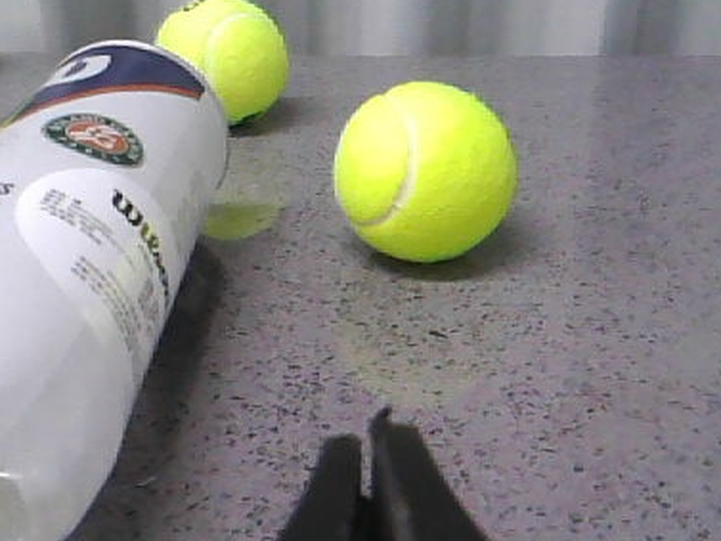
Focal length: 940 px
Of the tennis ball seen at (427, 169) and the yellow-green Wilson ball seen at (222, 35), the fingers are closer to the tennis ball.
